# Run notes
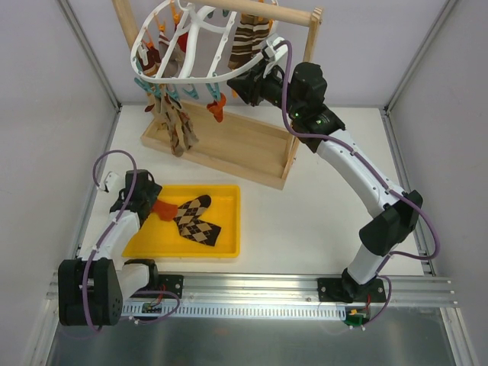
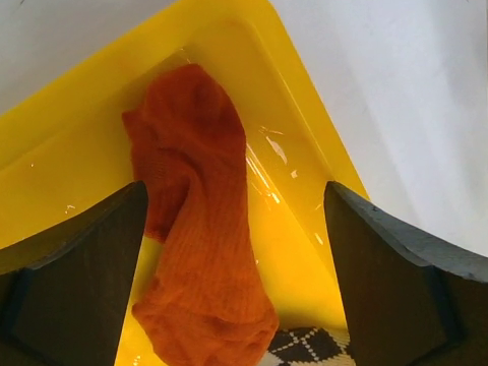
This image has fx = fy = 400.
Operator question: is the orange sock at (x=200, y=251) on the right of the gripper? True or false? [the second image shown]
false
